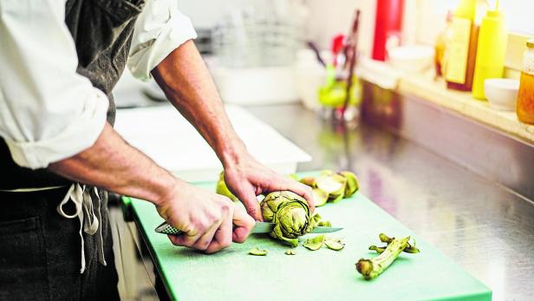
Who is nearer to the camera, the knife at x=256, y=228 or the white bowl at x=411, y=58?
The knife
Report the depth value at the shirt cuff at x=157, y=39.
190.2 cm
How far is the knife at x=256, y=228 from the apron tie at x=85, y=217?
28.4 cm
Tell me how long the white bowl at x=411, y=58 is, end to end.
10.5 cm
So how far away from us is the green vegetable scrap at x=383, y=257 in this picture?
168.5 cm
